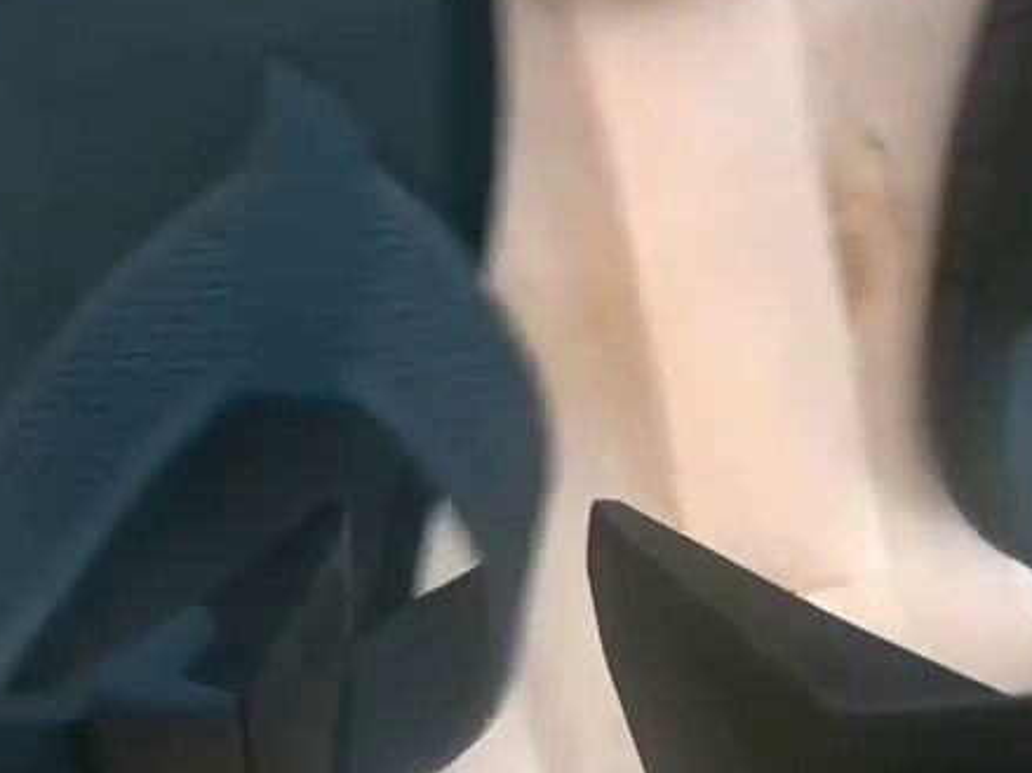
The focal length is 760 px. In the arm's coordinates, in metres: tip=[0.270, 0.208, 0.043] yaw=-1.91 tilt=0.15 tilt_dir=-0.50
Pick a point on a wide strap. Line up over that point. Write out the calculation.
Wide strap: at (302, 292)
Where the gripper would land: (466, 474)
Gap right in the image ≈ -0.027 m
Gap up in the image ≈ 0.031 m
Image right, in the arm's axes = (cos(yaw), sin(yaw)) = (cos(-1.91), sin(-1.91)) = (-0.333, -0.943)
Image up, in the arm's axes = (-sin(yaw), cos(yaw)) = (0.943, -0.333)
Move = gap right × image right + gap up × image up = -0.027 × (-0.333, -0.943) + 0.031 × (0.943, -0.333) = (0.038, 0.015) m
Target = tip + move = (0.270, 0.208) + (0.038, 0.015) = (0.308, 0.223) m
Distance to move = √(0.038² + 0.015²) = 0.041 m
Already lined up (within 0.02 m)? 0.041 ≥ 0.02, so no
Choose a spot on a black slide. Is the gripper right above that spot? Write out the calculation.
Black slide: at (212, 355)
Where the gripper would land: (466, 474)
Gap right in the image ≈ -0.041 m
Gap up in the image ≈ 0.021 m
Image right, in the arm's axes = (cos(yaw), sin(yaw)) = (cos(-1.91), sin(-1.91)) = (-0.333, -0.943)
Image up, in the arm's axes = (-sin(yaw), cos(yaw)) = (0.943, -0.333)
Move = gap right × image right + gap up × image up = -0.041 × (-0.333, -0.943) + 0.021 × (0.943, -0.333) = (0.033, 0.032) m
Target = tip + move = (0.270, 0.208) + (0.033, 0.032) = (0.303, 0.240) m
Distance to move = √(0.033² + 0.032²) = 0.046 m
Lined up (within 0.02 m)? 0.046 ≥ 0.02, so no
